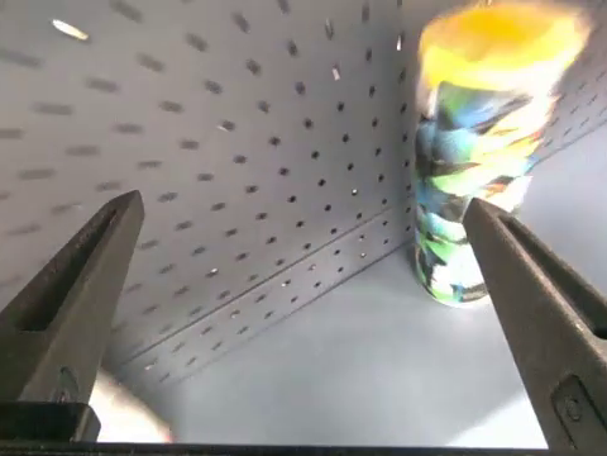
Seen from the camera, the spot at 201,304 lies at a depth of 301 millimetres.
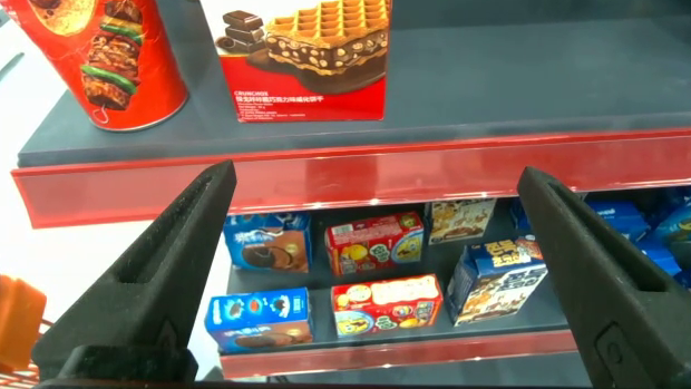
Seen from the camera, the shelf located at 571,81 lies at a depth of 249 millimetres.
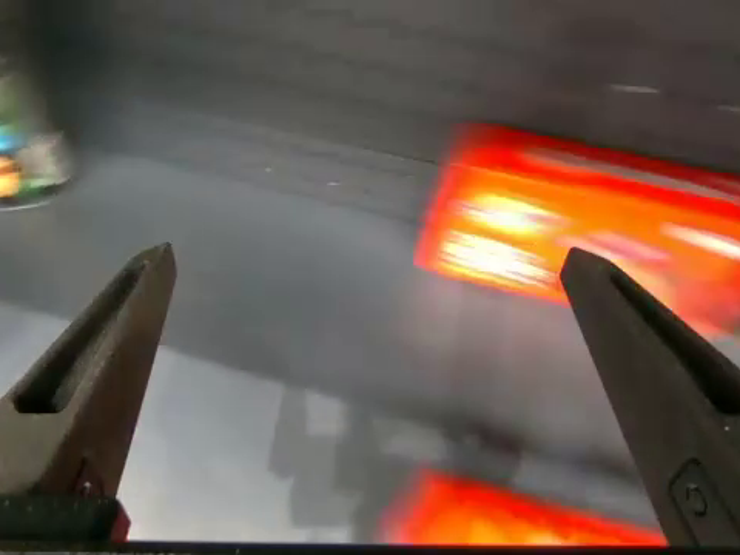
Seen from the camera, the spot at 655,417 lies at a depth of 90 millimetres.
